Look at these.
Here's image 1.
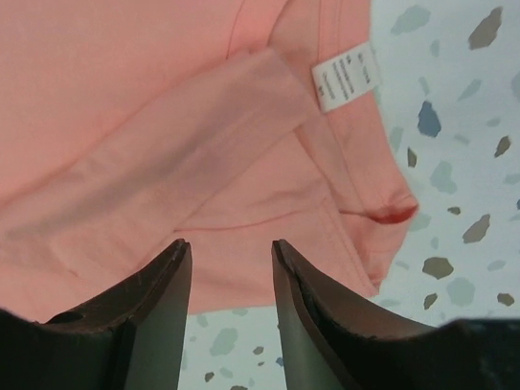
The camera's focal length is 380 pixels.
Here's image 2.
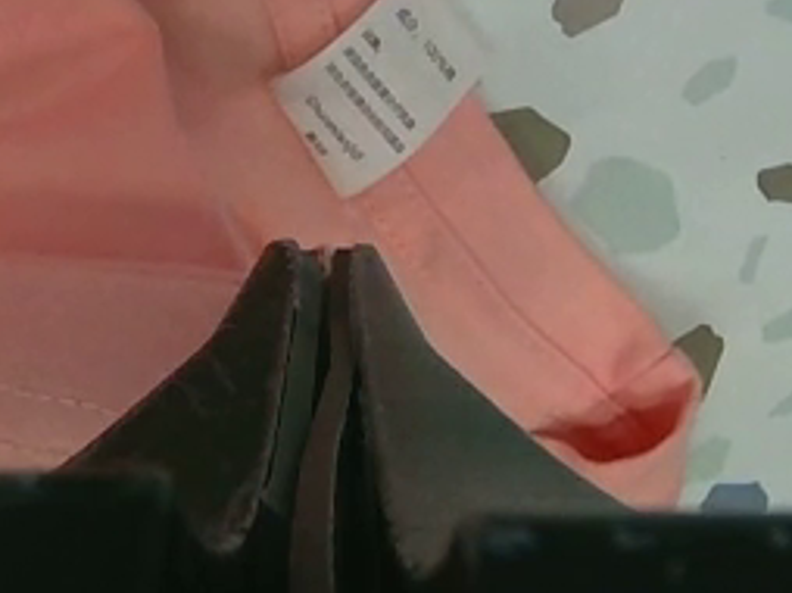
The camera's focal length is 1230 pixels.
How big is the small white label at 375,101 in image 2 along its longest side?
Best guess, 34 mm.
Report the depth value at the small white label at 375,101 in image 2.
Depth: 211 mm.
